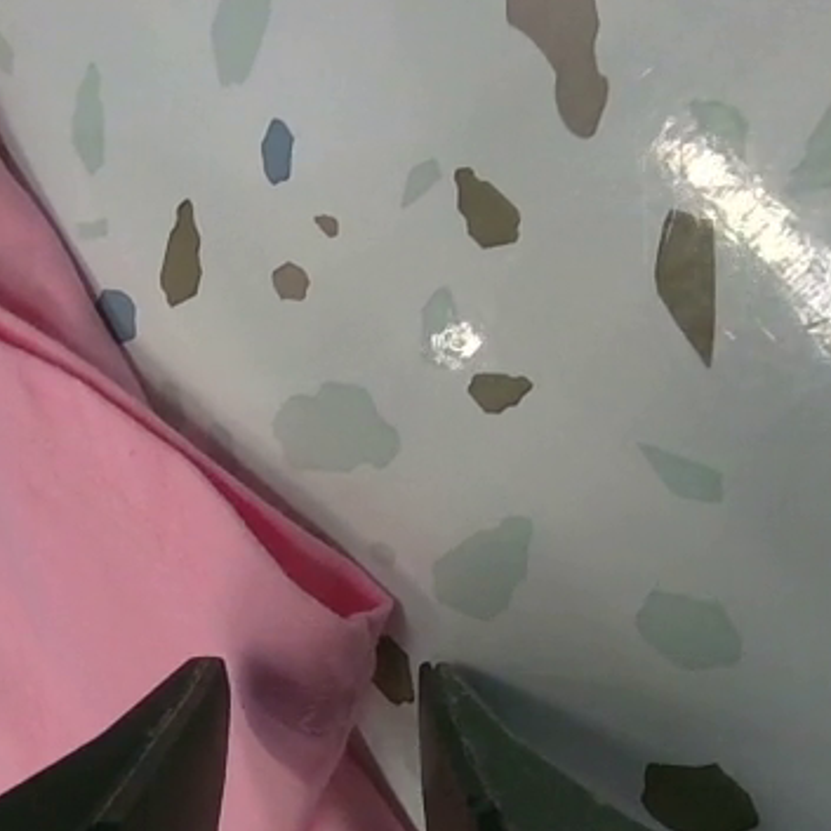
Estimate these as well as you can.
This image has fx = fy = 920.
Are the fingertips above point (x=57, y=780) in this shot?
yes

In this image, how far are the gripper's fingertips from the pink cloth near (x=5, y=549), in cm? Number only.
9.3

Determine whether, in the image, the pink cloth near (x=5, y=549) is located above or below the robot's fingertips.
above

